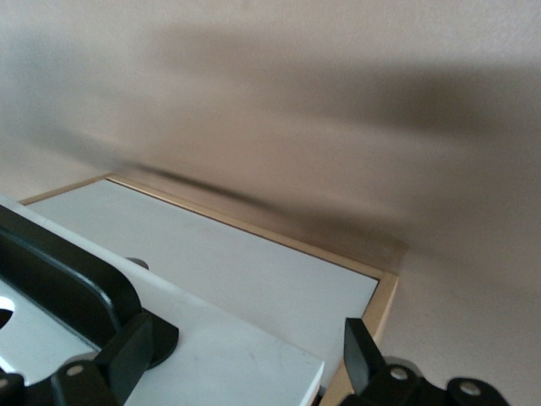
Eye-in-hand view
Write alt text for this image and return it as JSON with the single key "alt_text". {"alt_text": "Wrist camera view of black gripper fingers near a white panel with a black handle, with a wood-edged white surface and a beige background behind it"}
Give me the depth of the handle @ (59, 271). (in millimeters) 152
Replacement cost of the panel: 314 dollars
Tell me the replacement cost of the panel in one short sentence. The replacement cost of the panel is 314 dollars.
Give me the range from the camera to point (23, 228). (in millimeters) 159
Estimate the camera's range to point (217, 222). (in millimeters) 308
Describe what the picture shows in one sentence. Black gripper parts are seen close to a white panel with a black handle, beside a white surface edged in light wood, against a plain beige background with blurry shadows.
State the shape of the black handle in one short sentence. It is a long bar with a rounded, curved end.
